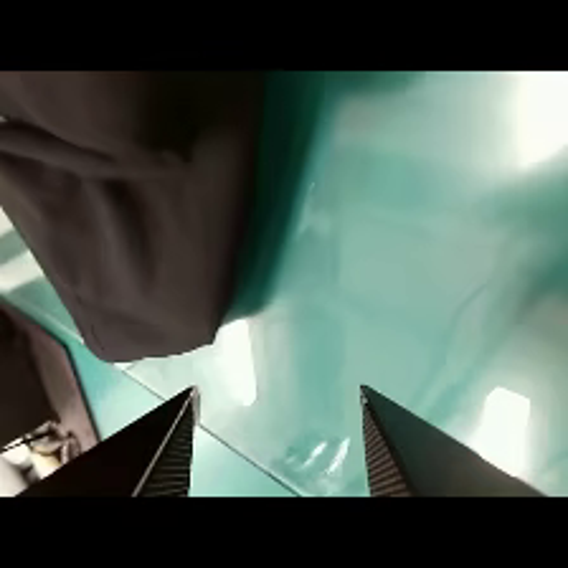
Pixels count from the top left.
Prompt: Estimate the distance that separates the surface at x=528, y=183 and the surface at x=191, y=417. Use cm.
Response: 9.7 centimeters

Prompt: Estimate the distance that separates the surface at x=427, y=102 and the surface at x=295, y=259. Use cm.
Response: 7.0 centimeters

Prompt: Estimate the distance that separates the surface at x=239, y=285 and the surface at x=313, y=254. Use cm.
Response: 4.4 centimeters

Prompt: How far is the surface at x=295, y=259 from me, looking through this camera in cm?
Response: 19.2 centimeters

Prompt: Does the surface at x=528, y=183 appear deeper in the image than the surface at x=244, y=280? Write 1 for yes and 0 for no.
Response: 0

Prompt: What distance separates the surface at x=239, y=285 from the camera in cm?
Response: 22.1 centimeters

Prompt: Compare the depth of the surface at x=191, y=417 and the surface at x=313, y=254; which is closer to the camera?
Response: The surface at x=191, y=417

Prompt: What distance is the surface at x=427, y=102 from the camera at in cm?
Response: 13.6 centimeters

